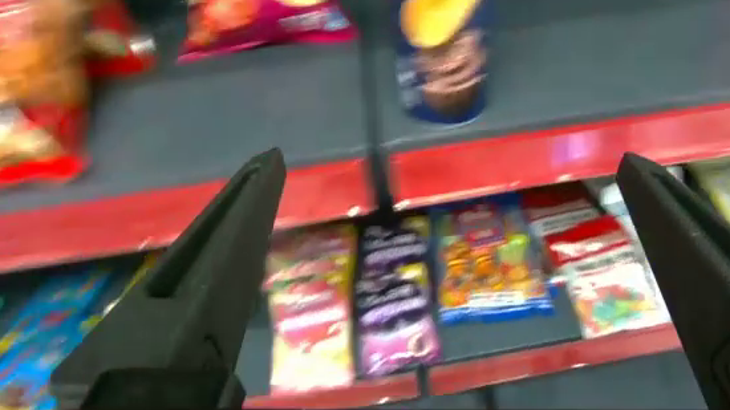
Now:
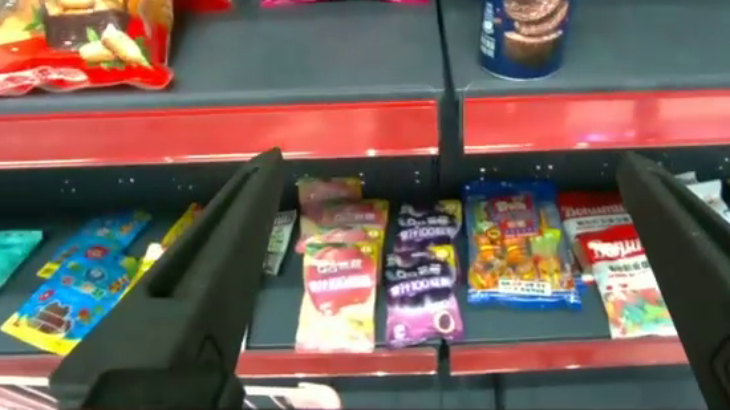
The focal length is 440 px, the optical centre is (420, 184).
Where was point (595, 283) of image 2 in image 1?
[563, 285]
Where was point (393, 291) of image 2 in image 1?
[365, 319]
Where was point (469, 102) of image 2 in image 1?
[394, 158]
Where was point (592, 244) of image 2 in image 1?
[557, 246]
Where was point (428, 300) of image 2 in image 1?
[401, 324]
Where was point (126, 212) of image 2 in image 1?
[85, 269]
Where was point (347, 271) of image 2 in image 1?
[316, 304]
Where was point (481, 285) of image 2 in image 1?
[451, 303]
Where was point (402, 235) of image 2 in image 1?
[370, 259]
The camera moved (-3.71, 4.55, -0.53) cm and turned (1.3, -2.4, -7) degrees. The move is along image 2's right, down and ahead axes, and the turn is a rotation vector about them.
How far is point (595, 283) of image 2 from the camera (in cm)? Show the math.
In image 1: (563, 285)
Lens distortion: small
With the camera's turn undone = (563, 285) rotated by (-1.3, 2.4, 7) degrees = (570, 315)
Parallax in y = 315 − 283 = 32 px
Pixels from centre = 315 − 184 = 131 px
Depth = (focal length × move down − pixels from centre × move ahead) ÷ parallax = (440 × 4.55 − 131 × (-0.53)) ÷ 32 = (2002 − (-69.43)) ÷ 32 = 2071.43 ÷ 32 = 64.7 cm
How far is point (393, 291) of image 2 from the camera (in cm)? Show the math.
In image 1: (365, 319)
Lens distortion: small
With the camera's turn undone = (365, 319) rotated by (-1.3, 2.4, 7) degrees = (367, 323)
Parallax in y = 323 − 291 = 32 px
Pixels from centre = 323 − 184 = 139 px
Depth = (focal length × move down − pixels from centre × move ahead) ÷ parallax = (440 × 4.55 − 139 × (-0.53)) ÷ 32 = (2002 − (-73.67)) ÷ 32 = 2075.67 ÷ 32 = 64.9 cm
